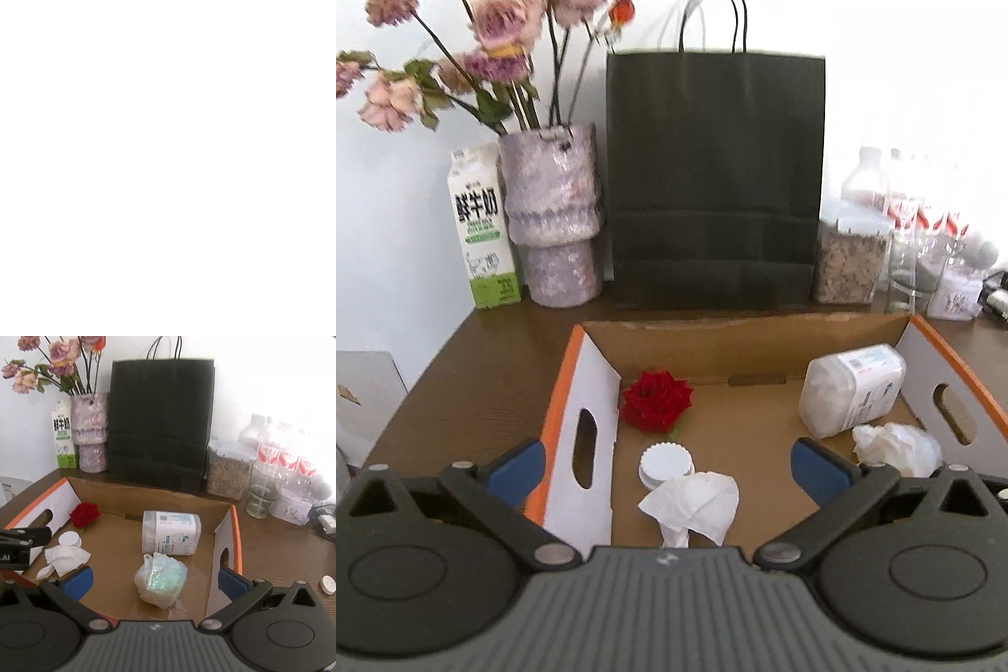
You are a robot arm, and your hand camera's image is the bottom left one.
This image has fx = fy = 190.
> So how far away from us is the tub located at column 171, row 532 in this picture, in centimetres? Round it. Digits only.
26
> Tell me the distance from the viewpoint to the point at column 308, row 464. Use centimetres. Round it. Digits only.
41
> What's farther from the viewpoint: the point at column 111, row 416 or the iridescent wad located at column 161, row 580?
point at column 111, row 416
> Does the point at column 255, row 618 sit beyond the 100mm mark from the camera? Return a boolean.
false
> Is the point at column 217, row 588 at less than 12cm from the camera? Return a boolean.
false
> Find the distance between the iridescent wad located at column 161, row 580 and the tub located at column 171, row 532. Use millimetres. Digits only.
80
